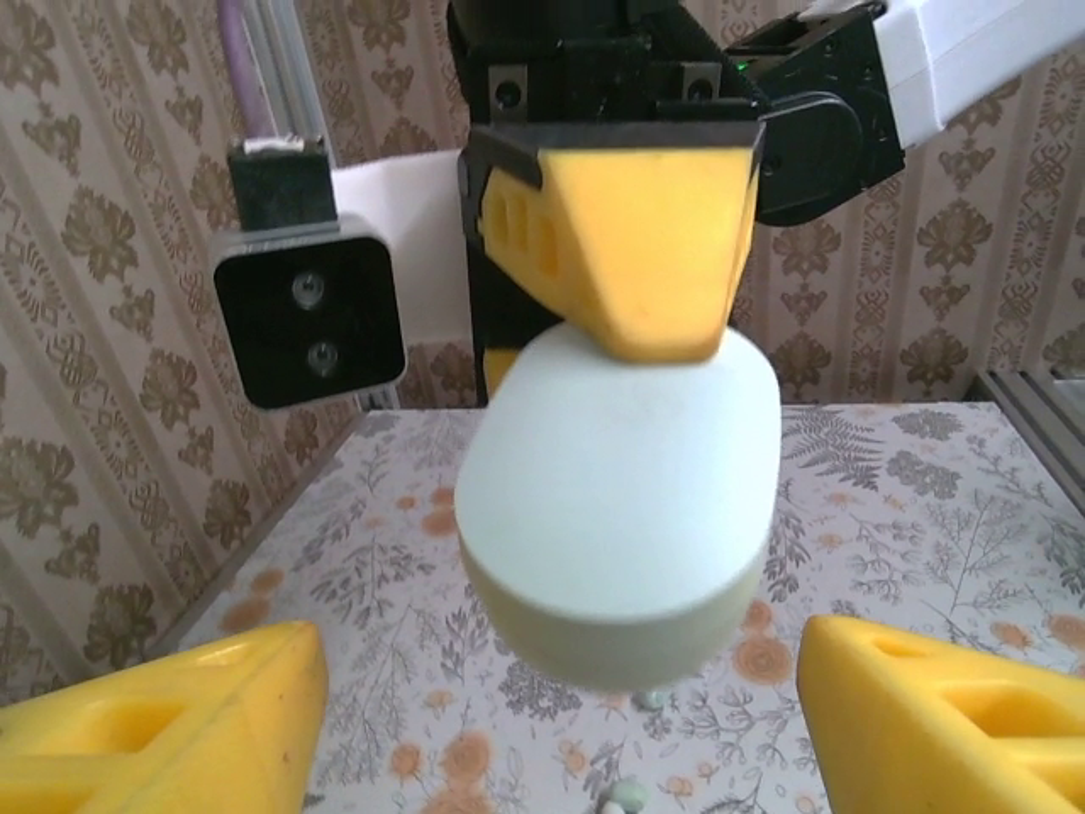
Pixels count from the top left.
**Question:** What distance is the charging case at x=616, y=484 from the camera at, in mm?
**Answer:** 77mm or so.

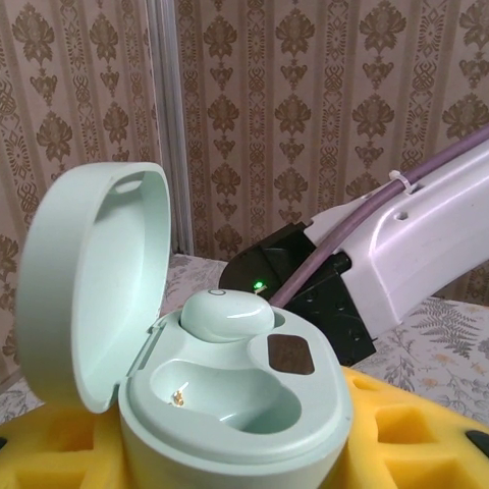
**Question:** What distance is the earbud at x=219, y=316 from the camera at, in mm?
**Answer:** 81mm or so.

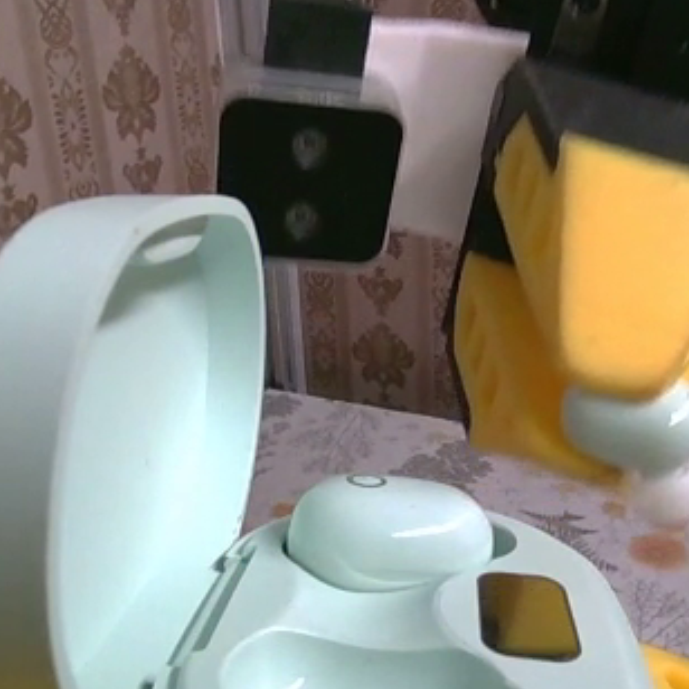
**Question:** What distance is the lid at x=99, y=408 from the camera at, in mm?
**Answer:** 74mm or so.

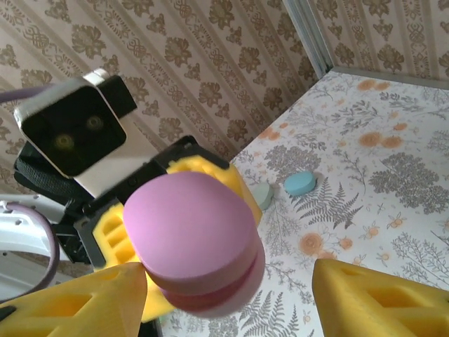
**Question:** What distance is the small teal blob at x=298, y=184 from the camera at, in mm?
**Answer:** 529mm or so.

